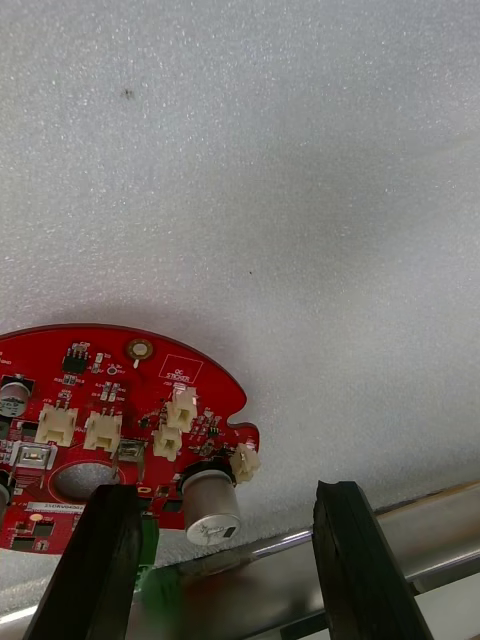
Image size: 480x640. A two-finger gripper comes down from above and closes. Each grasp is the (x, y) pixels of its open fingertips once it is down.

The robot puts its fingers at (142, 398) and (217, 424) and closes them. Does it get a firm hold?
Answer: Yes

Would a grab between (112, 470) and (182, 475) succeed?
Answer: No

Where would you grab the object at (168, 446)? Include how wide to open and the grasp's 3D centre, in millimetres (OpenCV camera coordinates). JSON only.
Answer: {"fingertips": [[81, 385], [259, 436]], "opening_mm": 52, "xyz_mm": [-13, 27, 103]}

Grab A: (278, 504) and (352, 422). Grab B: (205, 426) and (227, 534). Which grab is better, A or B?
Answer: B

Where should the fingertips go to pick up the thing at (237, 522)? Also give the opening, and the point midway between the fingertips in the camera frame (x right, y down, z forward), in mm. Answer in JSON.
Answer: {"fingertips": [[128, 453], [277, 514]], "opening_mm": 62, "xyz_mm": [-5, 54, 119]}

